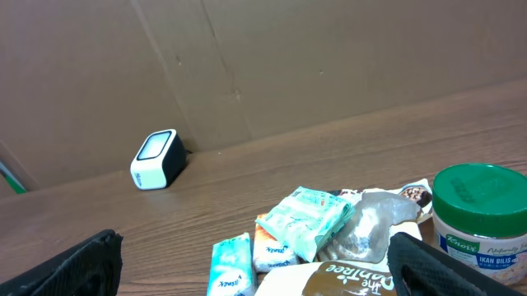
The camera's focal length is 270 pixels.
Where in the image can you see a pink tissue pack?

No pink tissue pack in view, so I can't say.

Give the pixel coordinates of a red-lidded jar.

I can't see the red-lidded jar here.

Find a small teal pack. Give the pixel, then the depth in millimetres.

(x=229, y=263), 300 mm

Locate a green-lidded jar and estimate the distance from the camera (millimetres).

(x=479, y=218), 196 mm

